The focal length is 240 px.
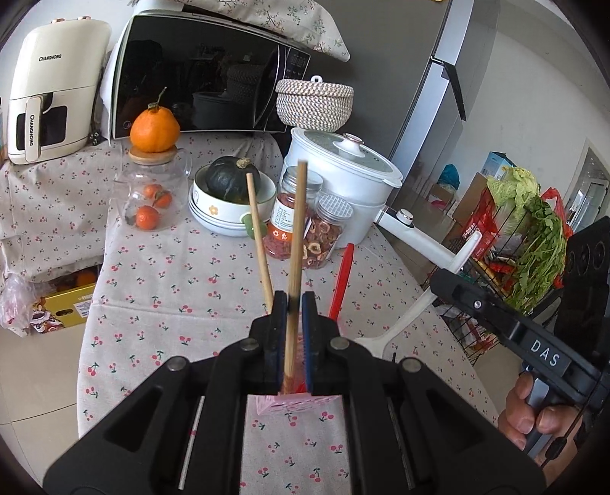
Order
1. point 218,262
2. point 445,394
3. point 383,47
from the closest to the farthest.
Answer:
point 445,394 < point 218,262 < point 383,47

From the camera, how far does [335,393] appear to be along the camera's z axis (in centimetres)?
6.5

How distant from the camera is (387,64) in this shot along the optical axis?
0.50 m

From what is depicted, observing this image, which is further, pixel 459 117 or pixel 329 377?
pixel 459 117

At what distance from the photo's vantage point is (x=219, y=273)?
330mm

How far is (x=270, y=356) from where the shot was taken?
0.07m

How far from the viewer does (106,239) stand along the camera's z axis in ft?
1.07

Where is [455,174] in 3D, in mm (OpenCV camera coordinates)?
(1781, -719, 2076)

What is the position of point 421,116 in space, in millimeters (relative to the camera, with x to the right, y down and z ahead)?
(340, -331, 499)

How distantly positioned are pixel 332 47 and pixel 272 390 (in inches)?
25.92

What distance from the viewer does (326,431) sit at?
19.5 centimetres

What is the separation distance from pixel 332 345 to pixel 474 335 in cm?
60.0

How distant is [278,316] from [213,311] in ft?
0.72

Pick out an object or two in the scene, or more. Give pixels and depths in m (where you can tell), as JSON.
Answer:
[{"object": "pink utensil holder", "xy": [293, 405], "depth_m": 0.173}, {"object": "red utensil", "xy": [343, 274], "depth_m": 0.198}, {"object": "wooden chopstick", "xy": [295, 243]}]

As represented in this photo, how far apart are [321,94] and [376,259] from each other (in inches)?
13.96

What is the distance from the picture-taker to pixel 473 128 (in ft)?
6.06

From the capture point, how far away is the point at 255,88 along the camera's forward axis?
46.3 centimetres

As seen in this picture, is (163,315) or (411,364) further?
(163,315)
